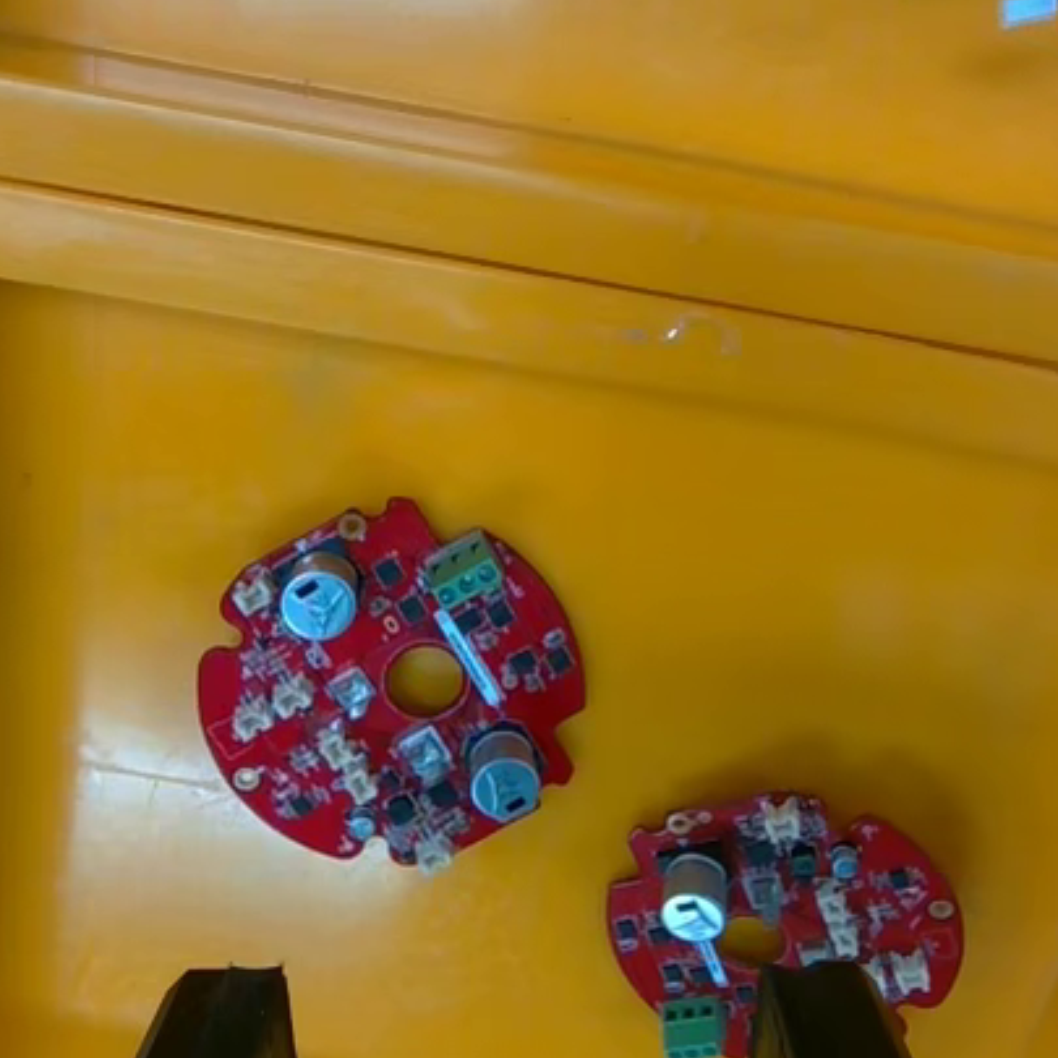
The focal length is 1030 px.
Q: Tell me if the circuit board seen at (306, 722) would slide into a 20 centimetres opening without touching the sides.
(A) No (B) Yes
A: B
